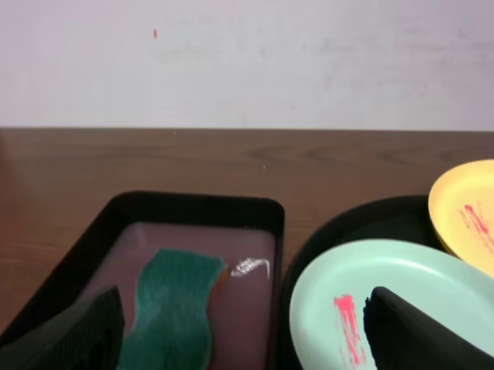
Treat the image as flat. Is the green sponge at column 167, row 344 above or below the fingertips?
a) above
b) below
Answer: b
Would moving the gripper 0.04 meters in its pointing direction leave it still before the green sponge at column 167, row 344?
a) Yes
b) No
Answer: a
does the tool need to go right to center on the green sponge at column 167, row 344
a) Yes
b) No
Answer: b
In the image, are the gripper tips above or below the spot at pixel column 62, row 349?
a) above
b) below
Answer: a
